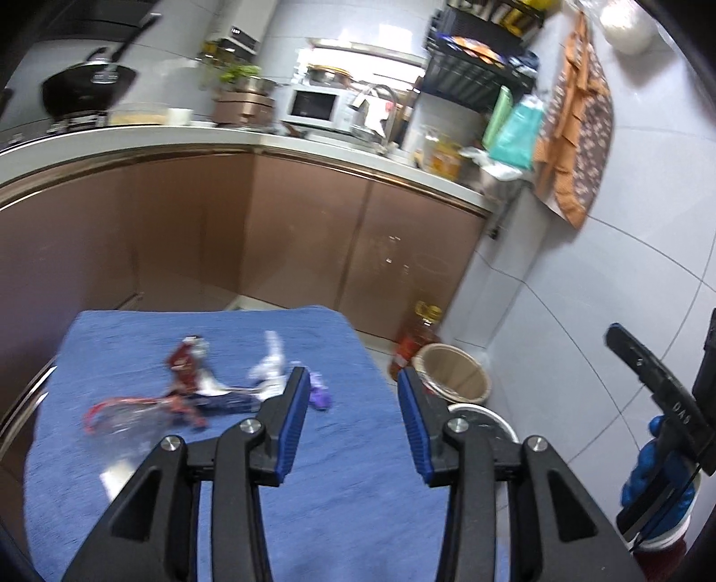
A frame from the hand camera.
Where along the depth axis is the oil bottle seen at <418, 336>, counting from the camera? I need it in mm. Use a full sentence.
From the lens, the oil bottle seen at <418, 336> is about 1054 mm away.
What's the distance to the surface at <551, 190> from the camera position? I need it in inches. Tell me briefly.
The depth of the surface at <551, 190> is 23.5 in.
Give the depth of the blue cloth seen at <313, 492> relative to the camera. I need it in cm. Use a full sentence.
In camera coordinates, the blue cloth seen at <313, 492> has a depth of 26.5 cm.
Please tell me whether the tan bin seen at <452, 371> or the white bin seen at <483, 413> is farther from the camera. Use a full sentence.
Of the tan bin seen at <452, 371> and the white bin seen at <483, 413>, the one farther from the camera is the tan bin.
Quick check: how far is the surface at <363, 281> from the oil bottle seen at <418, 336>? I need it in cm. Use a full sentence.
The distance from the surface at <363, 281> to the oil bottle seen at <418, 336> is 30.8 cm.
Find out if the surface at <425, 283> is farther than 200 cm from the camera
no
